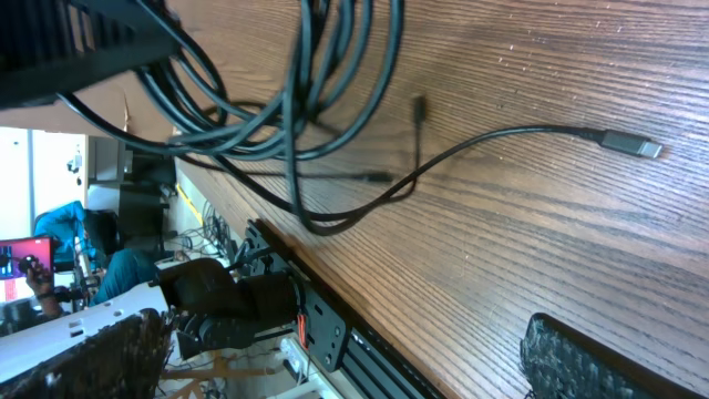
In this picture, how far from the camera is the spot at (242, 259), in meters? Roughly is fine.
The spot at (242, 259) sits about 0.52 m away.
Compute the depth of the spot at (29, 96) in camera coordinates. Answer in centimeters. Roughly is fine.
Close to 14 cm.
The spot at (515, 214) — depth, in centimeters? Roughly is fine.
Somewhere near 26 cm.
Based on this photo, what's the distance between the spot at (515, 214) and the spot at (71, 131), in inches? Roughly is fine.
Close to 32 in.
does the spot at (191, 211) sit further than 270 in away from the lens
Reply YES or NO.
NO
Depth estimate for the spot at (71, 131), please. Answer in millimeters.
Close to 706 mm.
